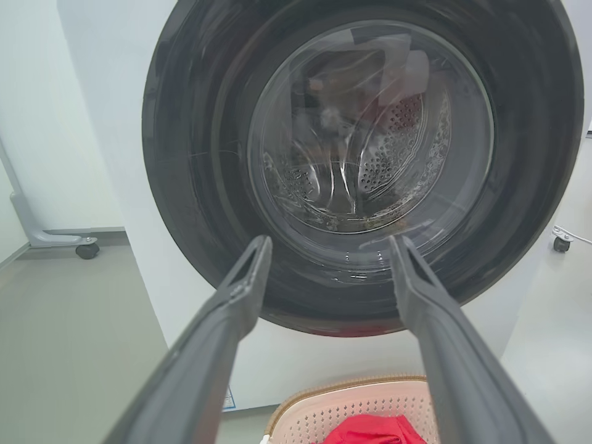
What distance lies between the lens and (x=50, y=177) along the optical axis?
0.935 meters

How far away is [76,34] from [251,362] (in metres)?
0.457

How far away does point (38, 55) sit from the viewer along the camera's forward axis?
0.781 meters

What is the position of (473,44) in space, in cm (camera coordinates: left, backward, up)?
(-17.1, -27.7, 17.3)

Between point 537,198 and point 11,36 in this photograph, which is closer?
point 537,198

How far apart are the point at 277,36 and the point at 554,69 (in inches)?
11.02

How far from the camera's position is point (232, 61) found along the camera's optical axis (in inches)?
11.07

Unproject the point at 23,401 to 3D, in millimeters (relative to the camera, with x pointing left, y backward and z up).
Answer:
(538, -599, -352)

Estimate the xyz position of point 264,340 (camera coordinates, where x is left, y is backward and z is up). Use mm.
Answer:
(47, -459, -182)

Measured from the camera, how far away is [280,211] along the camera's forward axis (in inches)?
15.34

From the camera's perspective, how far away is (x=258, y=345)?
462 mm

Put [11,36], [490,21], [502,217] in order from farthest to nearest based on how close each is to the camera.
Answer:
[11,36] → [502,217] → [490,21]

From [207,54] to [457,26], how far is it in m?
0.228

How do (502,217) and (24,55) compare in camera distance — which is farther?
(24,55)

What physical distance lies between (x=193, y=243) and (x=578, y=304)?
1061 millimetres

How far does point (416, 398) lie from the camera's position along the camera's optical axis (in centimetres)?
44.6

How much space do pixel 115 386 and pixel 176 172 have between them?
0.551 metres

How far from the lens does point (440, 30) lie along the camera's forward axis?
10.68 inches

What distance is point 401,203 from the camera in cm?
41.1

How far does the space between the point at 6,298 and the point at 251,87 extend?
3.338 feet

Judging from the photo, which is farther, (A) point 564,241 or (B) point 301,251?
(A) point 564,241

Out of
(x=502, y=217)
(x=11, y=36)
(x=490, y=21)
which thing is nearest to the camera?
(x=490, y=21)

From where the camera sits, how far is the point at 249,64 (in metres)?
0.288
